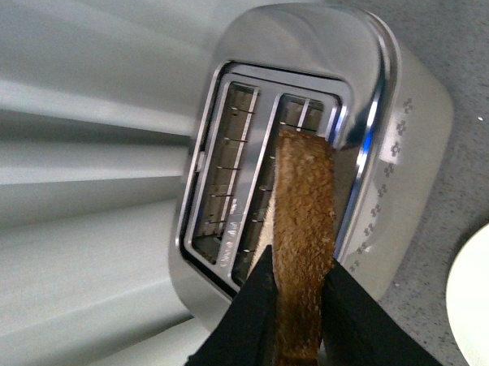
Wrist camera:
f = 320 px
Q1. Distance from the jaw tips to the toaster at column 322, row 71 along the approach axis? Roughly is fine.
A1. 5 in.

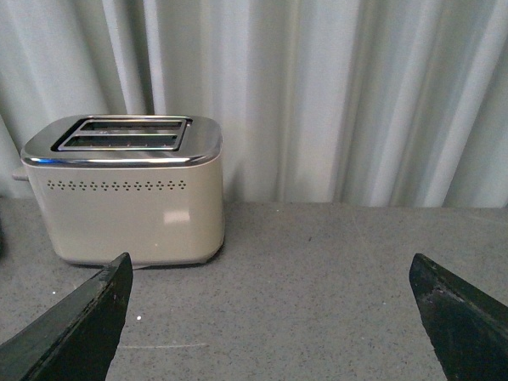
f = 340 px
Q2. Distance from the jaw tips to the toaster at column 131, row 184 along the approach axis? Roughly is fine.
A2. 11 in.

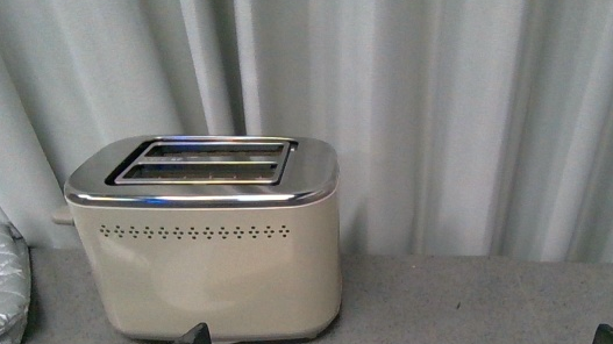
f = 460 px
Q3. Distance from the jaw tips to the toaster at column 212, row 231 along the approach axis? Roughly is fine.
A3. 11 in.

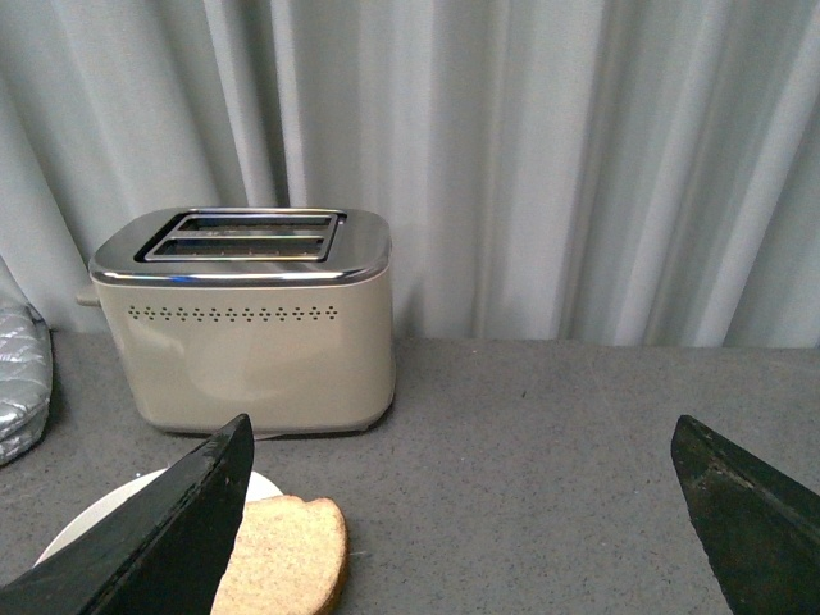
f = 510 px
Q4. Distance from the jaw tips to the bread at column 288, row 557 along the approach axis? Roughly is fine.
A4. 6 in.

